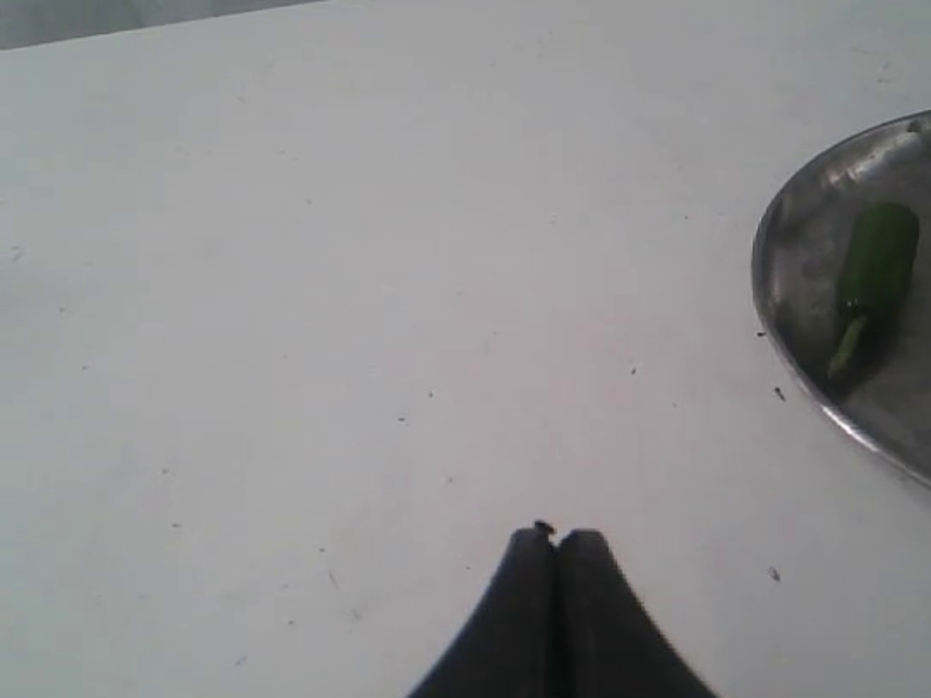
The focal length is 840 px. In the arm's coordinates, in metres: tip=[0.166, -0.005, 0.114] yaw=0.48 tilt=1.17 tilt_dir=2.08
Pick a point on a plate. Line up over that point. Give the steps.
Plate: at (806, 362)
Where the gripper would land: below the image
Gap right in the image: about 0.086 m
Gap up in the image: about 0.161 m
Image right, in the arm's axes = (cos(yaw), sin(yaw)) = (cos(0.48), sin(0.48)) = (0.887, 0.462)
Image up, in the arm's axes = (-sin(yaw), cos(yaw)) = (-0.462, 0.887)
Move = gap right * image right + gap up * image up = 0.086 * (0.887, 0.462) + 0.161 * (-0.462, 0.887) = (0.002, 0.183) m
Target = tip + move = (0.166, -0.005) + (0.002, 0.183) = (0.168, 0.178) m
Distance to move = sqrt(0.002^2 + 0.183^2) = 0.183 m
Lined up already (within 0.02 m)? 0.183 >= 0.02, so no
